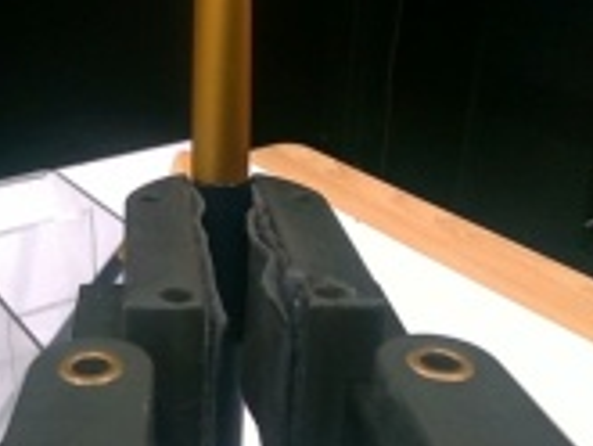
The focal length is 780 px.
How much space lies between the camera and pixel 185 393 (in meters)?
0.072

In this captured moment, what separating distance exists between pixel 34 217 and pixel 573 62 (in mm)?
1436

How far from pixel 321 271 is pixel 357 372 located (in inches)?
0.40

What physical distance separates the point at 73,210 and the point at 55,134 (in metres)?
1.046

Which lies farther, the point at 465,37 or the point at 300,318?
the point at 465,37

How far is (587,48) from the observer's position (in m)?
1.586

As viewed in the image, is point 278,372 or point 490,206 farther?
point 490,206

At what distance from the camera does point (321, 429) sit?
77 mm

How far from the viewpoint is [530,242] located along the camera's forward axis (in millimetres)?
1775

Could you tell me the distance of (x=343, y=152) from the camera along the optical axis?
1.677 meters

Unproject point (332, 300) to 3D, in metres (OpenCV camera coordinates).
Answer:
(0.003, 0.007, 0.074)

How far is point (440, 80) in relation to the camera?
1.721 m

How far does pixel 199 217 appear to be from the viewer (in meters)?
0.087

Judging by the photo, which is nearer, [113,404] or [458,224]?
[113,404]

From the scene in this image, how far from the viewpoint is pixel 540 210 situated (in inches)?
68.61

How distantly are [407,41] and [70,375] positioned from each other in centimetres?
163.6

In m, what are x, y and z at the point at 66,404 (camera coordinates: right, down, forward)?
(-0.018, 0.014, 0.059)
